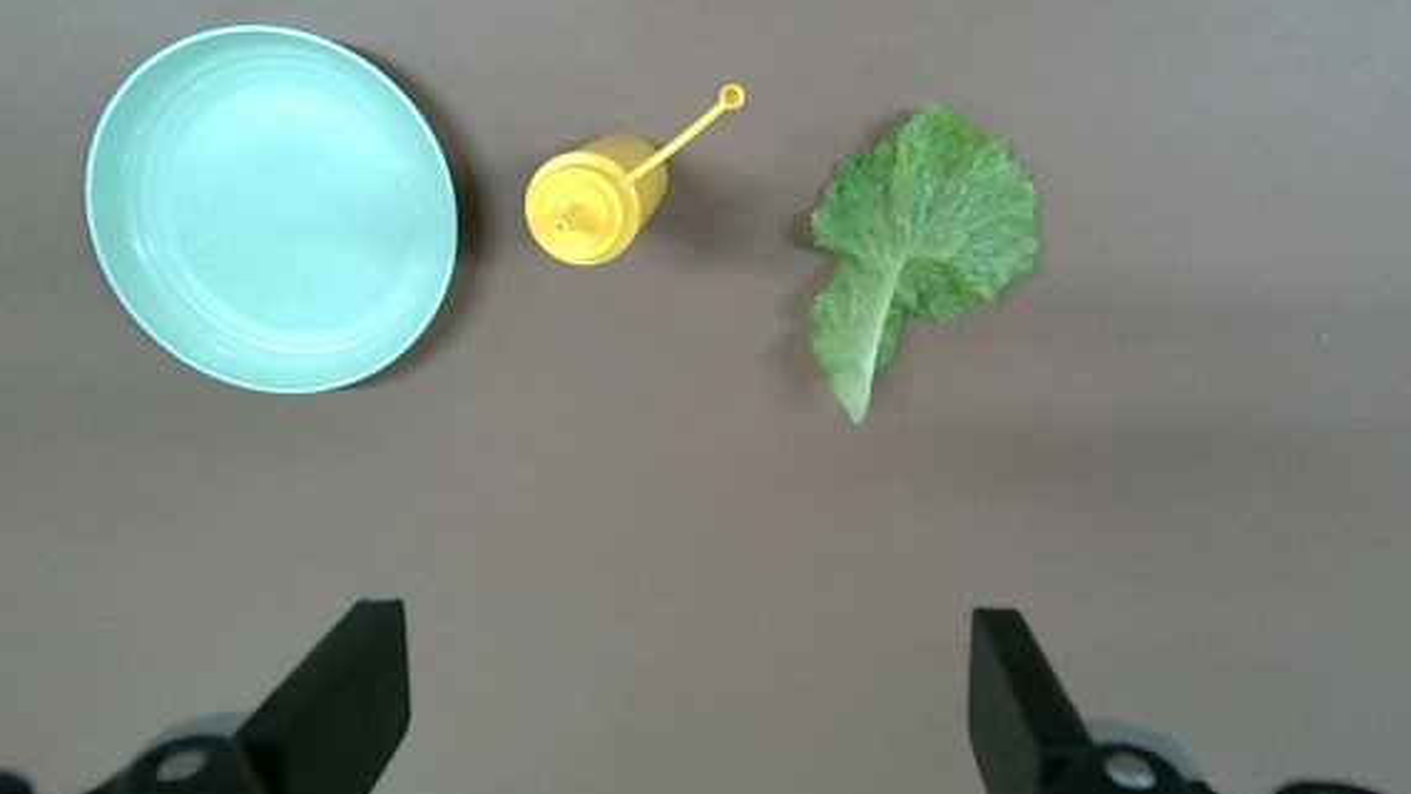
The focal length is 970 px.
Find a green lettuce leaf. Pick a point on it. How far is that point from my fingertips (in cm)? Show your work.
Where the fingertips would meet: pixel (697, 628), depth: about 16.4 cm
Green lettuce leaf: pixel (929, 222), depth: about 52.3 cm
Forward = object depth - fingertip depth = 52.3 - 16.4 = 35.9 cm
Right of the fingertips: about 10.2 cm
Down from the fingertips: about -9.0 cm
Distance = sqrt(forward^2 + right^2 + down^2) = sqrt(35.9^2 + 10.2^2 + (-9.0)^2) = 38.4 cm
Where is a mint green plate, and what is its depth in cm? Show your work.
Location: (270, 197)
Edges: (101, 124), (442, 295)
Size in the image = sqrt((442 - 101)^2 + (295 - 124)^2) = 381 px
Actual size: about 19.7 cm
Distance = focal length * actual size / size in the image = 970 * 19.7 / 381 = 50.2 cm
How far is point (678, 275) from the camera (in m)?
0.548
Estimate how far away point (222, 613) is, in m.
0.591
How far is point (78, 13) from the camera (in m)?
0.516
